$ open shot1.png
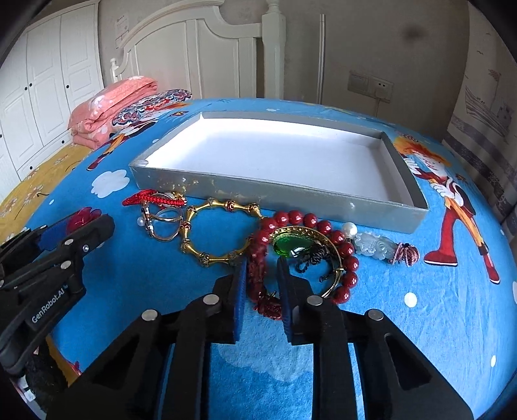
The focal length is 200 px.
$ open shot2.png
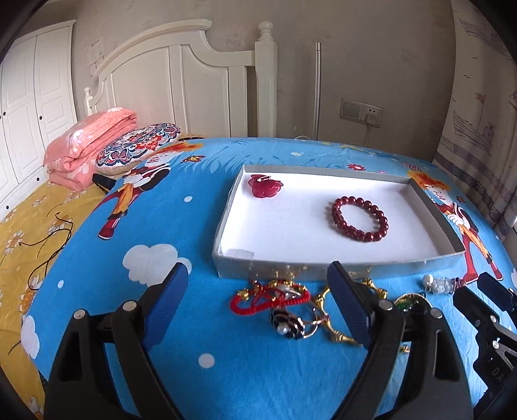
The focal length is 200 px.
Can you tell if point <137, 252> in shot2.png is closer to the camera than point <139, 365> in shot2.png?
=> Nope
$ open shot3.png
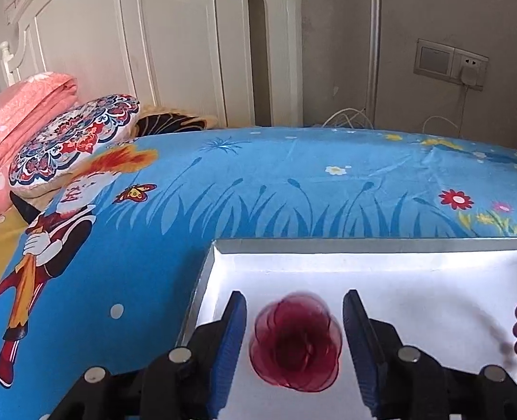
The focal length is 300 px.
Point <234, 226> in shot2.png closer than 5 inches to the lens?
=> Nope
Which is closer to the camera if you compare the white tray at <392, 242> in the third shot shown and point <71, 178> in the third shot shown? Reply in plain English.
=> The white tray at <392, 242> in the third shot shown is nearer.
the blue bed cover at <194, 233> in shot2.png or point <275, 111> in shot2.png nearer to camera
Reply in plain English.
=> the blue bed cover at <194, 233> in shot2.png
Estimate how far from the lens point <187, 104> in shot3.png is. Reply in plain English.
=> 31.0 inches, roughly.
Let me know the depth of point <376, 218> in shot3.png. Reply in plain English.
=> 9.4 inches, roughly.
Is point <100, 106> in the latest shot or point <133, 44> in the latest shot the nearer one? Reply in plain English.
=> It's point <100, 106> in the latest shot.
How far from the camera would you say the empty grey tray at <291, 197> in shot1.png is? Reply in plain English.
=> 6.0 inches.
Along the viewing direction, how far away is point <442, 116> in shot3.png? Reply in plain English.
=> Maybe 22.9 inches.
